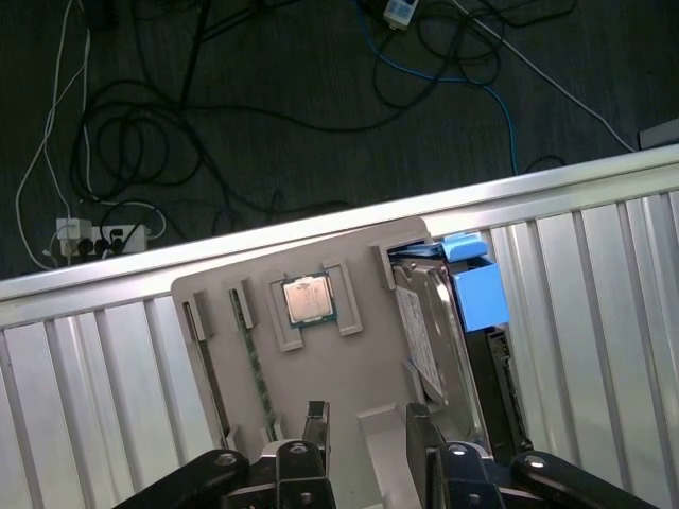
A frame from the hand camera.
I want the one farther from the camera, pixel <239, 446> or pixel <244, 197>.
pixel <244, 197>
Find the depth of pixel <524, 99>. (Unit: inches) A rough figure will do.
47
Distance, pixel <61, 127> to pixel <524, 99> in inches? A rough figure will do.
51
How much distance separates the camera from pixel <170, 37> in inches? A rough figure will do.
45
